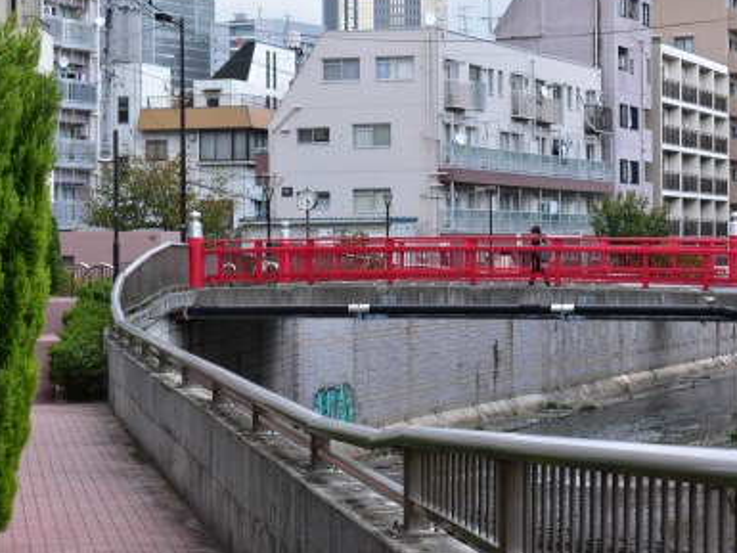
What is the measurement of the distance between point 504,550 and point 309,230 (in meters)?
66.8

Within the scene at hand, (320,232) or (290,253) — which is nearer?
(290,253)

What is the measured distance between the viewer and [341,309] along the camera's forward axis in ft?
117

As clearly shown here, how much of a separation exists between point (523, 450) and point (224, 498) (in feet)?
25.1

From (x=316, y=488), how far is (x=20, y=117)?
9.33ft

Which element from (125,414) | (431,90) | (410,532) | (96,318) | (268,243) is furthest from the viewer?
(431,90)

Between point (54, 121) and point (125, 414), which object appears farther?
point (125, 414)

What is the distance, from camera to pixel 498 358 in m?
56.9

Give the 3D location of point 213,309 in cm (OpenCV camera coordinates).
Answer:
(-295, 62, 3489)

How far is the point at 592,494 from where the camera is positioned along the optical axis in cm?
574

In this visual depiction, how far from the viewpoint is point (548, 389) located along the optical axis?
59.0 meters

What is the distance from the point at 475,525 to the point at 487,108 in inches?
2871

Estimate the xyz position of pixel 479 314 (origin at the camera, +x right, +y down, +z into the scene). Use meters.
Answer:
(2.18, 0.75, 35.91)

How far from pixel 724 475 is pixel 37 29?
7.42 meters

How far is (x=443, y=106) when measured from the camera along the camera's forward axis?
249 ft

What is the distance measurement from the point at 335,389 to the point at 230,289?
36.7 feet

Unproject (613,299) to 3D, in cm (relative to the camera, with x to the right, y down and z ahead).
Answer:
(477, 45, 3549)

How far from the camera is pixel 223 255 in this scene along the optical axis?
37345 mm

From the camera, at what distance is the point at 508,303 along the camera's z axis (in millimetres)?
35860

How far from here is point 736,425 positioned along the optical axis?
1970 inches

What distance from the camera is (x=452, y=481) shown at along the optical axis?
7.68m

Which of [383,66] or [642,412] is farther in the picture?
[383,66]

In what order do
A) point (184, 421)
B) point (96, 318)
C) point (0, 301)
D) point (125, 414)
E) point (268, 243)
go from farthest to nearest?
point (268, 243)
point (96, 318)
point (125, 414)
point (184, 421)
point (0, 301)
